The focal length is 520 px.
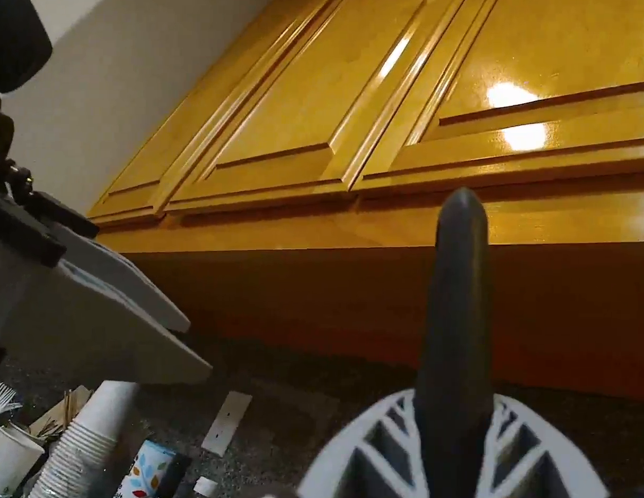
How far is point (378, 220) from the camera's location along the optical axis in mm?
501

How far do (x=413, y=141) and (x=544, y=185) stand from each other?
16.5cm

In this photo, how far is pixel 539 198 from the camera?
1.242ft

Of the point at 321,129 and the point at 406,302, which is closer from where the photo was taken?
the point at 406,302

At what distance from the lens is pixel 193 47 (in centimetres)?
139.8

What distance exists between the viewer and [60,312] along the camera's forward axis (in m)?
0.145

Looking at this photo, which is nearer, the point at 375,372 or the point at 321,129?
the point at 321,129

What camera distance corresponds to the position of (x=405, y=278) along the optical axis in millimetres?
499

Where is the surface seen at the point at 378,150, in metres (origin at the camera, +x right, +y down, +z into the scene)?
(0.054, -0.105, 0.546)

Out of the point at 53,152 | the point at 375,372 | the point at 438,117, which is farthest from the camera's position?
the point at 53,152

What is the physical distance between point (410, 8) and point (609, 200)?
0.551 metres

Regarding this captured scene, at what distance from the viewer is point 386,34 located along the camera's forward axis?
2.473ft

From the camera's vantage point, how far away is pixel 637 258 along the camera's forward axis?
1.006 ft

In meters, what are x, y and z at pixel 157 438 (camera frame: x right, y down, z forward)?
(-0.320, 0.358, 1.016)

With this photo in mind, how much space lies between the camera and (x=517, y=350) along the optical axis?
52.0 centimetres

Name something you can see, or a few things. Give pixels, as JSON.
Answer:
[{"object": "black ladle handle", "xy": [459, 321]}]

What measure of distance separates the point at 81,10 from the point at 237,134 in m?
0.675

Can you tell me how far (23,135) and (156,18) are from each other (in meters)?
0.440
